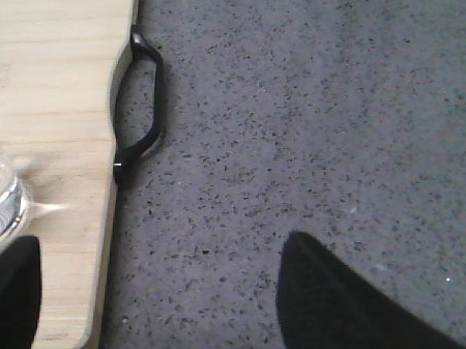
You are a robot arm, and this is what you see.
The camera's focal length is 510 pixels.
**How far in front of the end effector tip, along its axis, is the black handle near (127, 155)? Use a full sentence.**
The black handle near (127, 155) lies ahead of the gripper tips, along the gripper axis, by 131 millimetres.

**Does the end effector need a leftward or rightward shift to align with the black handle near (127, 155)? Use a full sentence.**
To bring the tool in line with the black handle near (127, 155), nudge it left.

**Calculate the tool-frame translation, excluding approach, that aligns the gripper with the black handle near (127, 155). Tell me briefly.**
You'd move 18 millimetres left and 28 millimetres down.

